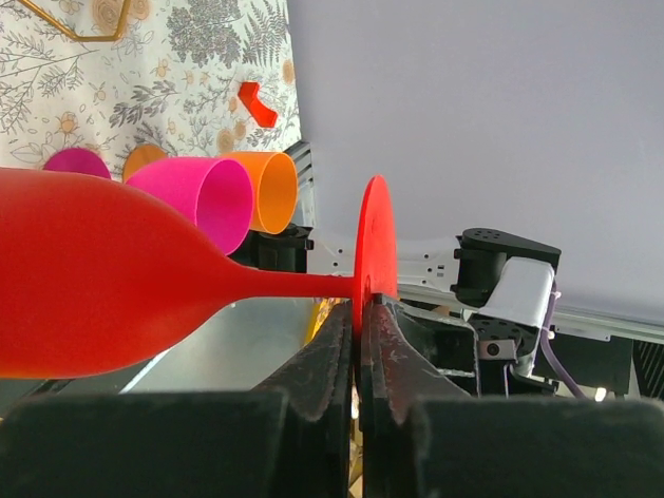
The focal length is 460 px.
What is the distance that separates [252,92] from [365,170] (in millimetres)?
285

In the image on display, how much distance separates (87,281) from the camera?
6.03 inches

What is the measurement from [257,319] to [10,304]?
655 millimetres

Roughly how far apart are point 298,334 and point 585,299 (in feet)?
1.910

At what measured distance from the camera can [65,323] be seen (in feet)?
0.506

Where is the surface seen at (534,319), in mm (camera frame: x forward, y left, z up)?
(386, -179, -62)

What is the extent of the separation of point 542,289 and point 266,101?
0.511 metres

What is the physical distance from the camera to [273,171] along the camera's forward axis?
1.609ft

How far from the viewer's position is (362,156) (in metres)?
0.870

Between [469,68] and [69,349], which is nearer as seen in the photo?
[69,349]

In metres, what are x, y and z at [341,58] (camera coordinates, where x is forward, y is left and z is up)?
(0.791, -0.018, 0.331)

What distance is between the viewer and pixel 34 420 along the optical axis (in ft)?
0.110

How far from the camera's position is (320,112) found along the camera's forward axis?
2.808 ft

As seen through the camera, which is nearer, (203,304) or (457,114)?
(203,304)

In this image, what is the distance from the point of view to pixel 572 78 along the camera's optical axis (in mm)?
667

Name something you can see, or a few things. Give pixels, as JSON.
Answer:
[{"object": "wine glass", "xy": [57, 276]}]

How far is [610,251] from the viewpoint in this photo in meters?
0.770

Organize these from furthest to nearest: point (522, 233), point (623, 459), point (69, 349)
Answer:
point (522, 233)
point (69, 349)
point (623, 459)
